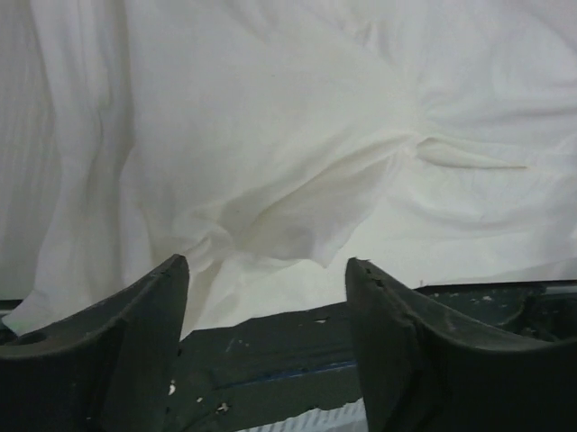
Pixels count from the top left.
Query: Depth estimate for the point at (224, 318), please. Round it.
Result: Somewhere near 22 centimeters.
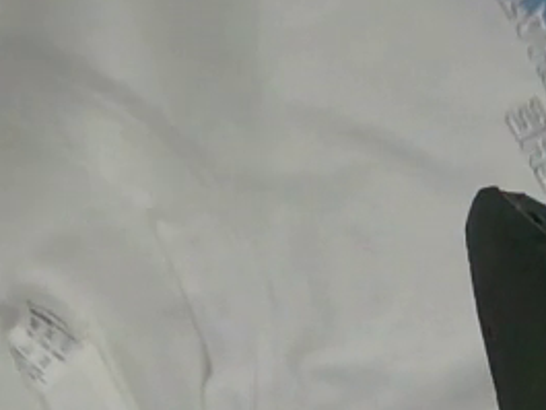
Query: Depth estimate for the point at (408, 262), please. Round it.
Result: Somewhere near 29 centimeters.
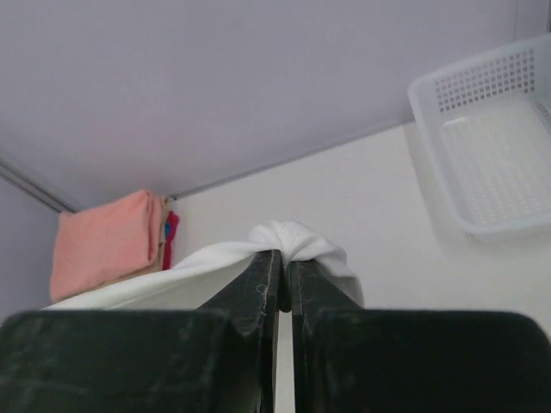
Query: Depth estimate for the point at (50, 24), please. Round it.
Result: Somewhere near 66 centimeters.
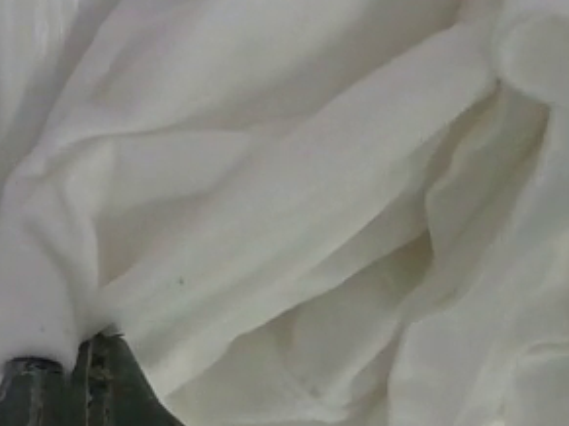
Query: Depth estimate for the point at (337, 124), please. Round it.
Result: Somewhere near 14 centimeters.
